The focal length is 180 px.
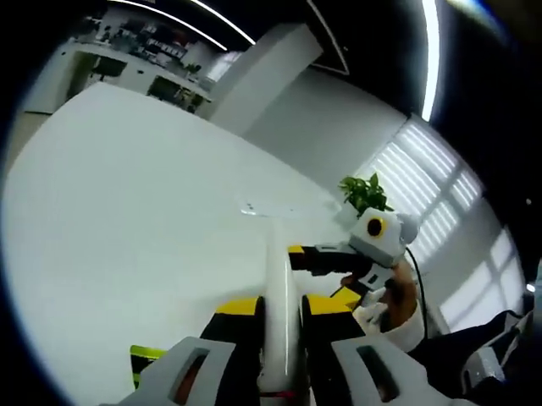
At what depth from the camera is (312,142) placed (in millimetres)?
2750

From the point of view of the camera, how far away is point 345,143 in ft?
8.098

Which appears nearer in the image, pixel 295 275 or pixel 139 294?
pixel 139 294

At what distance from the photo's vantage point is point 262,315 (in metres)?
0.088

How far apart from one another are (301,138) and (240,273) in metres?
2.991

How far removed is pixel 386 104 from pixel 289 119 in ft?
5.861

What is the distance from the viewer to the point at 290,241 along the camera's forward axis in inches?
15.36

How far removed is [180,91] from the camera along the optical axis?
6.713 feet

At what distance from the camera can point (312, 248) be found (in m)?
0.233

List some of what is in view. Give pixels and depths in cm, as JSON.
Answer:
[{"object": "broad white table", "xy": [144, 194], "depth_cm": 19.0}, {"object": "white tube", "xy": [279, 313], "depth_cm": 8.4}]

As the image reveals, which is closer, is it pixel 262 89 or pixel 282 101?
pixel 262 89

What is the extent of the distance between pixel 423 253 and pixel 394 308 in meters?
2.447

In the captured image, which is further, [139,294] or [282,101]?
[282,101]

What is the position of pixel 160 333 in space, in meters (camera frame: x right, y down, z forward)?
(-0.098, 0.099, 0.099)

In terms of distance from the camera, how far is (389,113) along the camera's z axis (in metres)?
2.081

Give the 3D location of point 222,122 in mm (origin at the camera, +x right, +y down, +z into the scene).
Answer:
(-813, -1309, 2227)

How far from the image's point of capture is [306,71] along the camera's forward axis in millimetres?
2920

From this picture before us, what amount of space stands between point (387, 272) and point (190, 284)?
228 millimetres
